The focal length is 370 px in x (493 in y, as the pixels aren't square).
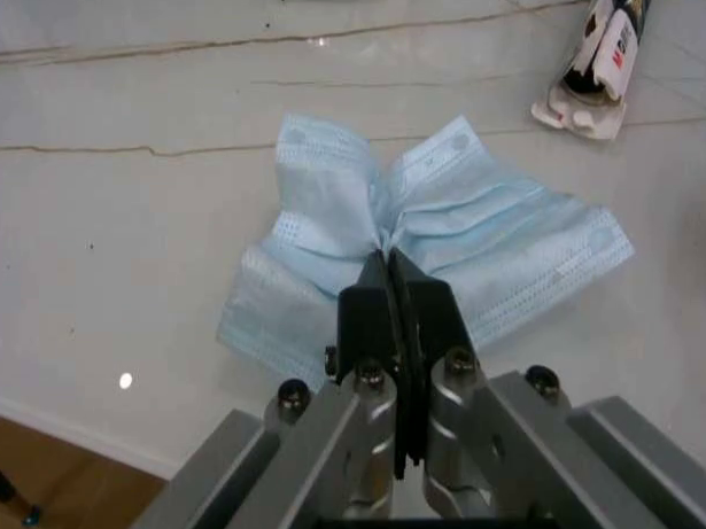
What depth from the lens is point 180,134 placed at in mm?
206

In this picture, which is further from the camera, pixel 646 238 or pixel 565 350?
pixel 646 238

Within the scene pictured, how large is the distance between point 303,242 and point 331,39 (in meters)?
0.155

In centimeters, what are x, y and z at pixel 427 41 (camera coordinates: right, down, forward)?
(5.0, -11.2, 24.9)

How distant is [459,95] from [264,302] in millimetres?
147

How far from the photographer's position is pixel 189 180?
0.185 meters

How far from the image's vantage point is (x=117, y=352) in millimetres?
135

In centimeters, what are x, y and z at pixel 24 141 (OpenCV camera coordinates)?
(-18.9, -5.3, 21.0)

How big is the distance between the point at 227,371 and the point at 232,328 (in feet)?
0.039

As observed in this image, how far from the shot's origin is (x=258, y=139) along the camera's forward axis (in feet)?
0.656

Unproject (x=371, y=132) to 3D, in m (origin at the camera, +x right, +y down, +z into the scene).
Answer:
(0.010, -0.053, 0.198)

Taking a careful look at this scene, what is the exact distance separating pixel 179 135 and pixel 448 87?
0.155 metres

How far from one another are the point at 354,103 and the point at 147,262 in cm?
12.5

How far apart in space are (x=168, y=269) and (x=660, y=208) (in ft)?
0.695

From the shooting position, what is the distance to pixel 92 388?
12.8cm

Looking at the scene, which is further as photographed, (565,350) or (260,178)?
(260,178)

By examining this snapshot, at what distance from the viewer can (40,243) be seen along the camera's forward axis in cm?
16.7

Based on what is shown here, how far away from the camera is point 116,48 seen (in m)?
0.266

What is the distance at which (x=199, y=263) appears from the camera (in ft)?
0.511

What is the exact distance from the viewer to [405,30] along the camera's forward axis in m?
0.258

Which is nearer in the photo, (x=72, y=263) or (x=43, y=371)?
(x=43, y=371)
